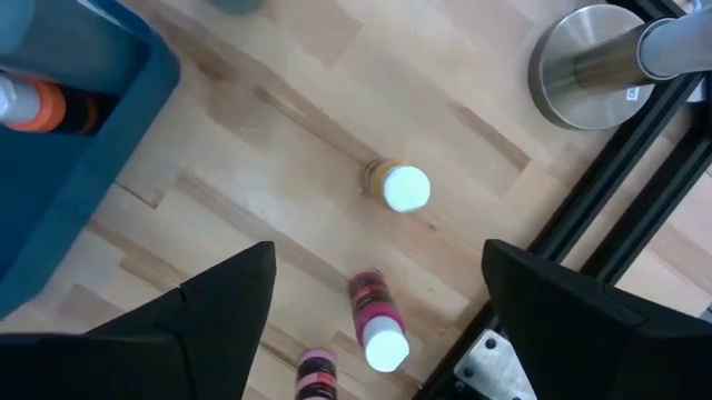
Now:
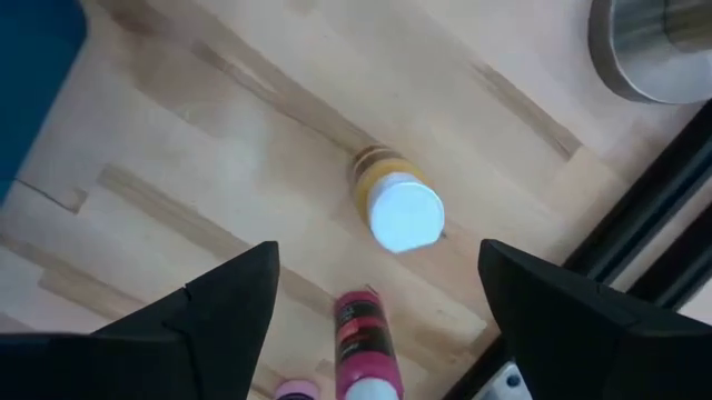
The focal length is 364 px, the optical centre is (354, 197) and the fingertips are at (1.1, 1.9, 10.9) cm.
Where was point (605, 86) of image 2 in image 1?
[545, 119]
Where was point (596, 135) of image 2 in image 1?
[541, 153]
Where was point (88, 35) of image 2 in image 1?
[180, 78]
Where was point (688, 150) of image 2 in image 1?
[606, 163]
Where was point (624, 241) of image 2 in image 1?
[567, 228]
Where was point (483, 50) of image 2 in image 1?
[456, 93]
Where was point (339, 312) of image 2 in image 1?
[353, 290]
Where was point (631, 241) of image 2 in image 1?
[571, 230]
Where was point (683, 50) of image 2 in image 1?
[593, 93]
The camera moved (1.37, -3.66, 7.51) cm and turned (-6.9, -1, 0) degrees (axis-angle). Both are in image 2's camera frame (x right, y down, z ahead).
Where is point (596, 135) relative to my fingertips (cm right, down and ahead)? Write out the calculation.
In image 1: (541, 153)
Lens distortion: small
Corrected for the turn = (541, 153) rotated by (6.9, 1, 0) degrees = (553, 107)
Shift in x = 553 − 596 = -43 px
Pixels from centre = 553 − 354 = 199 px
Depth = (focal length × move right − pixels from centre × move ahead) / shift = (364 × 1.37 − 199 × 7.51) / (-43) = (498.68 − 1494.49) / (-43) = -995.81 / (-43) = 23.2 cm
Right of the camera ≈ 15.6 cm
Down from the camera ≈ -4.0 cm
Offset = (right, down, depth) − fingertips = (15.6, -4.0, 23.2) − (1.1, 1.9, 10.9) = (14.5, -5.9, 12.3) cm
Between the fingers? no
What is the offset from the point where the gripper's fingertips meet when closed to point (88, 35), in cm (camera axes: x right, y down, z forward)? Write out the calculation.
In image 1: (180, 78)
Lens distortion: small
Corrected for the turn = (180, 78) rotated by (6.9, 1, 0) degrees = (180, 28)
Shift in x = 180 − 88 = 92 px
Pixels from centre = 180 − 354 = -174 px
Depth = (focal length × move right − pixels from centre × move ahead) / shift = (364 × 1.37 − (-174) × 7.51) / 92 = (498.68 − (-1306.74)) / 92 = 1805.42 / 92 = 19.6 cm
Right of the camera ≈ -14.5 cm
Down from the camera ≈ -8.9 cm
Offset = (right, down, depth) − fingertips = (-14.5, -8.9, 19.6) − (1.1, 1.9, 10.9) = (-15.6, -10.8, 8.7) cm
Between the fingers? no
